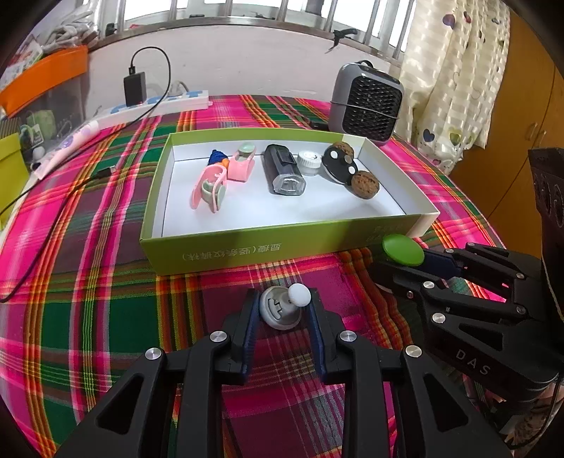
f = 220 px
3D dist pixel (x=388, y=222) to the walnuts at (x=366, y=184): 0.07m
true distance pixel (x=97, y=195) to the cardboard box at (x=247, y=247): 0.18m
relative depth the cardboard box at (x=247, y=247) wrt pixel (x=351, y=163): -0.10m
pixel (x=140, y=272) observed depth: 0.12m
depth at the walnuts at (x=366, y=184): 0.20m
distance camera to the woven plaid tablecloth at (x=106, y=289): 0.11m
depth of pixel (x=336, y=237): 0.14m
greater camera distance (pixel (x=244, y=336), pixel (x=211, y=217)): Pixel (x=211, y=217)
